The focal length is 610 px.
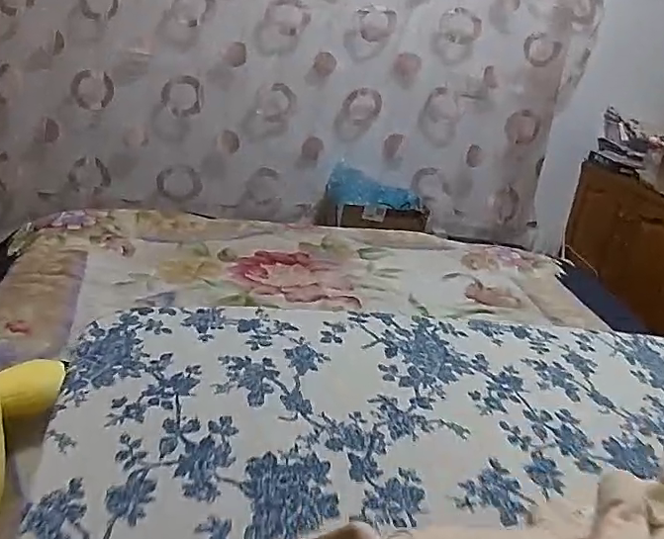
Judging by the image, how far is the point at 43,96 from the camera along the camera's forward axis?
75.04 inches

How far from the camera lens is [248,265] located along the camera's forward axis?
4.308 ft

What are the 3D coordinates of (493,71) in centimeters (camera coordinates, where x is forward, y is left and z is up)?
(215.2, -57.2, 76.6)

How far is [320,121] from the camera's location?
2.151 meters

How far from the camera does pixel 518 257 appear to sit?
164.1 cm

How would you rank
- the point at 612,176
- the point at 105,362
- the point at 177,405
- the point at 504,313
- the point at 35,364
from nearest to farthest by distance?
the point at 177,405
the point at 105,362
the point at 35,364
the point at 504,313
the point at 612,176

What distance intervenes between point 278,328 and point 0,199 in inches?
77.59

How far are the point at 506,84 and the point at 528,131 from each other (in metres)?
0.205

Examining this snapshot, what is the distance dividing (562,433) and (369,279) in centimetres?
97.7

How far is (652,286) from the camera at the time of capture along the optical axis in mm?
1914

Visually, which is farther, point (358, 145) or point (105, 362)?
point (358, 145)

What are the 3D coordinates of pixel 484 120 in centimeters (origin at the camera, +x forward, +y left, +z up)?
(221.6, -55.3, 58.4)

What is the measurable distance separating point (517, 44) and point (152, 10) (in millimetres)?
1285

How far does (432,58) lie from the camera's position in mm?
2127

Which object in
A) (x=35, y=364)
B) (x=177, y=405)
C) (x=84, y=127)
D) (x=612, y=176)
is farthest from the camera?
(x=612, y=176)

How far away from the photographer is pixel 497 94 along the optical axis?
2183 mm

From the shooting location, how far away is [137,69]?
1.950 meters

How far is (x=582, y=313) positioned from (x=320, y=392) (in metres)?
1.157

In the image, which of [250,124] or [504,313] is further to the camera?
[250,124]

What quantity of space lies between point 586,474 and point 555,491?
3.3 cm

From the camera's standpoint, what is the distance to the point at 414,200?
7.225 feet

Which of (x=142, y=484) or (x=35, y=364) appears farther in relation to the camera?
(x=35, y=364)

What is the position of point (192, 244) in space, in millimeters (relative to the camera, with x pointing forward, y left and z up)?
(1381, 318, 65)
